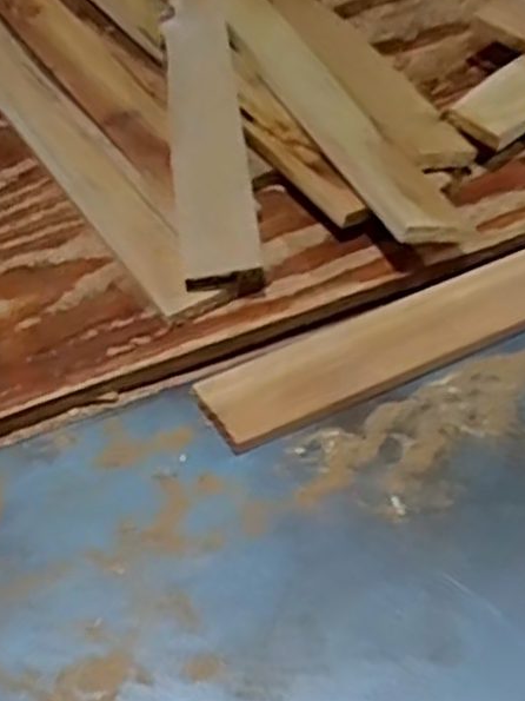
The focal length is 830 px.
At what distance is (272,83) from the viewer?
0.736m

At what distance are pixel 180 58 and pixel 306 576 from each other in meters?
0.462

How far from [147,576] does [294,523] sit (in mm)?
98

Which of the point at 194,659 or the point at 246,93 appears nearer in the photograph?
the point at 194,659

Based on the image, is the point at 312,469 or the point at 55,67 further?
the point at 55,67

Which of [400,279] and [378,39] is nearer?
[400,279]

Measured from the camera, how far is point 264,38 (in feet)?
2.516

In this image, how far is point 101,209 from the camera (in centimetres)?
66.0

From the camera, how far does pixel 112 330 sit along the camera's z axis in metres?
0.600

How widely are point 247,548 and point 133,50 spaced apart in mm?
495

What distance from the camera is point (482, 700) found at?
0.449 meters

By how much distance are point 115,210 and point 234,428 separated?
0.705ft

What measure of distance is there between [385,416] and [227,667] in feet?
0.665

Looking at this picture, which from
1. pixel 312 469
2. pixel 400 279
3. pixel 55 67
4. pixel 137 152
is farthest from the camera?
pixel 55 67

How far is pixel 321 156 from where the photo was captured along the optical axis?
0.667 m

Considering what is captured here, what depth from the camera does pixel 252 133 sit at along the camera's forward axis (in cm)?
69.2

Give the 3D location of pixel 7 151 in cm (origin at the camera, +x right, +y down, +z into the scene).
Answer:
(-21.8, -16.8, 73.2)

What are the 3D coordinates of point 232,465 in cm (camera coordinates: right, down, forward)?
(-2.0, 7.7, 54.7)

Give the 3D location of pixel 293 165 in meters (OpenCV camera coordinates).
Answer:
(0.024, -0.142, 0.666)

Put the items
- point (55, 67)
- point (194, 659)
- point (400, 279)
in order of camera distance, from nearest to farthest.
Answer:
point (194, 659) < point (400, 279) < point (55, 67)

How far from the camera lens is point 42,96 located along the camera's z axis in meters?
0.753

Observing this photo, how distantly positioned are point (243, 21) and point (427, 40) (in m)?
0.180

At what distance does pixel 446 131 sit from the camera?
2.243 ft
